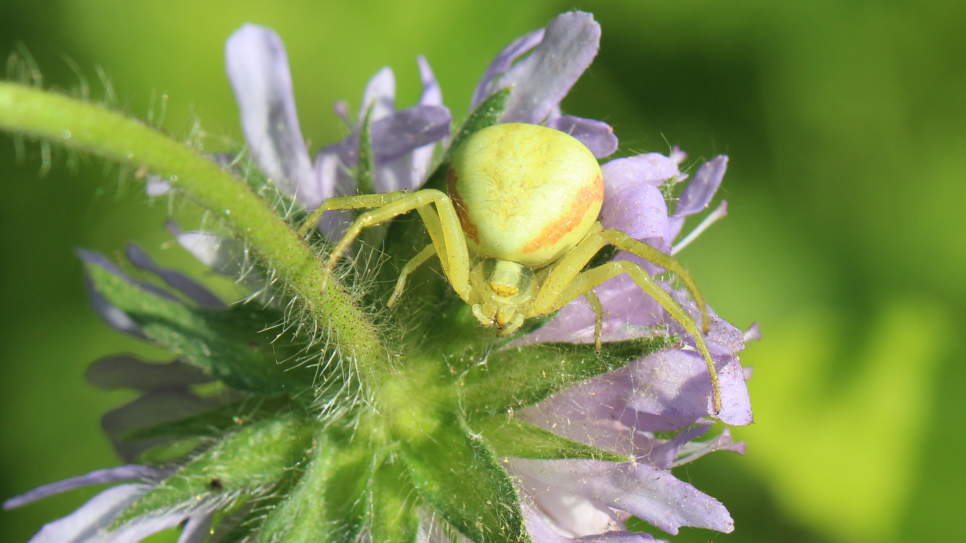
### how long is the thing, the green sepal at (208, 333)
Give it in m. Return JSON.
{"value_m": 0.013}

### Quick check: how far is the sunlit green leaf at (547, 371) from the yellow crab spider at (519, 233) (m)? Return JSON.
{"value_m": 0.007}

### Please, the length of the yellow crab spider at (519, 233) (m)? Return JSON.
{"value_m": 0.018}

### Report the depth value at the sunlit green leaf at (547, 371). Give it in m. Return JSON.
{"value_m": 0.063}

